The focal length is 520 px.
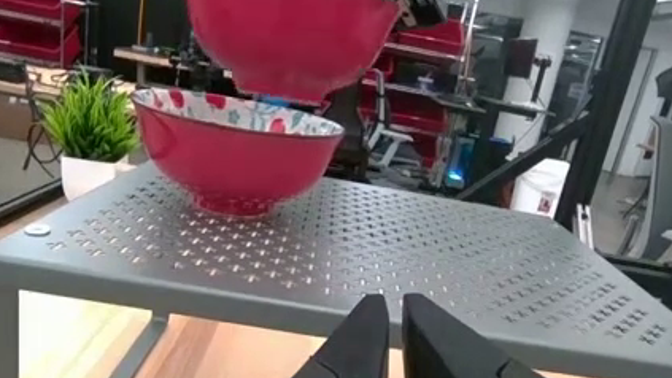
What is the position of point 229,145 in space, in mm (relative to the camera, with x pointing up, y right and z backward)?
(20, -49, -244)

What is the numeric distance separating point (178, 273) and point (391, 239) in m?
0.132

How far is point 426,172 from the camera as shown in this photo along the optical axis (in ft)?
11.871

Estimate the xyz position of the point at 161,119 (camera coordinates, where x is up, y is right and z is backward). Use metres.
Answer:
(0.033, -0.083, -0.251)

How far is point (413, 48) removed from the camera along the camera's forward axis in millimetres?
3594

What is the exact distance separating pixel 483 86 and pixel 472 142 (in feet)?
1.317

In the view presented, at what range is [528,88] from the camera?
3.582 m

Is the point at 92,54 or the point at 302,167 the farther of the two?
the point at 92,54

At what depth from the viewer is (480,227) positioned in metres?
0.353

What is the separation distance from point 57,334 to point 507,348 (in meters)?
0.362

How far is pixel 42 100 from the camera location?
1.853 meters

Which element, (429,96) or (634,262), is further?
(429,96)

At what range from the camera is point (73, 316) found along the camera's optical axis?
1.424ft

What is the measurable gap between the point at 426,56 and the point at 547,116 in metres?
0.910

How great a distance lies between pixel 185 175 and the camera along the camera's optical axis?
0.264 meters

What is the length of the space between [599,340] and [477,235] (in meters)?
0.129

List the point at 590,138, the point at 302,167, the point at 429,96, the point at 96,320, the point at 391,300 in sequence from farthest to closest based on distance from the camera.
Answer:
the point at 429,96 → the point at 590,138 → the point at 96,320 → the point at 302,167 → the point at 391,300

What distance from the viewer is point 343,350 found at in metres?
0.076

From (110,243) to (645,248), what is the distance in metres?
1.380

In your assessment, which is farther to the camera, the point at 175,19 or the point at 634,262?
the point at 175,19

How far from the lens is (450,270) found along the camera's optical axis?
26.4 cm

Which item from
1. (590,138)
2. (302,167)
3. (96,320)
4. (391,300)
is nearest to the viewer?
(391,300)

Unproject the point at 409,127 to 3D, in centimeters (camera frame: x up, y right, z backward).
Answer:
(42.4, 51.5, -365.6)
